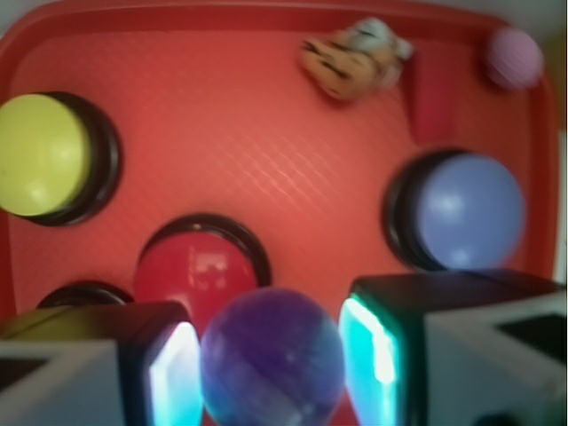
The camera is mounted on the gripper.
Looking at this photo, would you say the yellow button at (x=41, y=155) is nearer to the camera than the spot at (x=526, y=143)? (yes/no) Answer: Yes
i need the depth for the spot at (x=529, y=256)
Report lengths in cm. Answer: ~19.6 cm
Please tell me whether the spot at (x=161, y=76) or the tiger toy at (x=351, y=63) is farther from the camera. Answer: The spot at (x=161, y=76)
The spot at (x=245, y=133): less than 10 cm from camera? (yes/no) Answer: No
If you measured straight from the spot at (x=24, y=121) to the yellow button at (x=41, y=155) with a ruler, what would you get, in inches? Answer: ~0.8 in
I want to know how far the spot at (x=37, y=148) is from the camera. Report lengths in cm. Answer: ~14.7 cm
